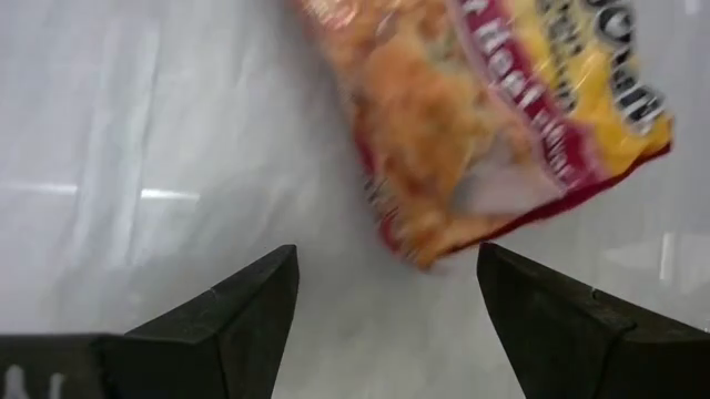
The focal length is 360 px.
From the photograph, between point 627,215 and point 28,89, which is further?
point 627,215

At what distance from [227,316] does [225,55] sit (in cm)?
7.8

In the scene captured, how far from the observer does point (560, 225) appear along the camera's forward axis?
0.140 meters

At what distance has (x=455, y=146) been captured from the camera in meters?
0.097

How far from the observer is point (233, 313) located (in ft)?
0.216

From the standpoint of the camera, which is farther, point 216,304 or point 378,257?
point 378,257

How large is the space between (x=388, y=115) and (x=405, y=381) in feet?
0.281

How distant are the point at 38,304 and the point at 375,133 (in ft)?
0.313

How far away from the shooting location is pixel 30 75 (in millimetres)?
90

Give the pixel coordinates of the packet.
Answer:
(487, 122)

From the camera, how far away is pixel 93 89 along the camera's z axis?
3.74 inches

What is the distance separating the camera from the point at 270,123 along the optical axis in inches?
4.27

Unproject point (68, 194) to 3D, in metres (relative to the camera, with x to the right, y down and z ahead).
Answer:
(-0.075, -0.002, 0.092)

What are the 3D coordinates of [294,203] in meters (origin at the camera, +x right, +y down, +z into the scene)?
(-0.019, 0.000, 0.110)

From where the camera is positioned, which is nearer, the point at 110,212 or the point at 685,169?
the point at 110,212

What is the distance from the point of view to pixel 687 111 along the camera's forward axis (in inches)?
6.48

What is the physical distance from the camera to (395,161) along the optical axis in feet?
0.306

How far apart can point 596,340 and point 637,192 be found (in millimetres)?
125
